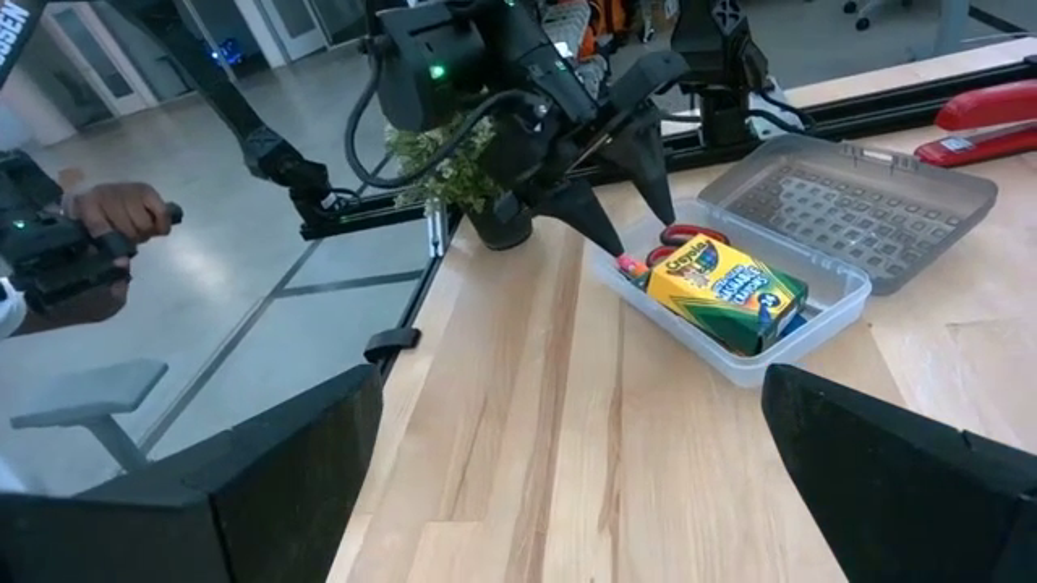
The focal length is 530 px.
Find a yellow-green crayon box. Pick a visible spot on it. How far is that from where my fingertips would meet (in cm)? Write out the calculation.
Where the fingertips would meet: at (571, 383), depth: about 10.9 cm
Yellow-green crayon box: at (739, 298), depth: about 39.6 cm
Forward = object depth - fingertip depth = 39.6 - 10.9 = 28.7 cm
Right of the fingertips: about 15.6 cm
Down from the fingertips: about -1.5 cm
Total distance = sqrt(forward^2 + right^2 + down^2) = sqrt(28.7^2 + 15.6^2 + (-1.5)^2) = 32.7 cm
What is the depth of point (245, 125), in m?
0.695
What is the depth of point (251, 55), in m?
5.450
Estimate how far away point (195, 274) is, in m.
2.815
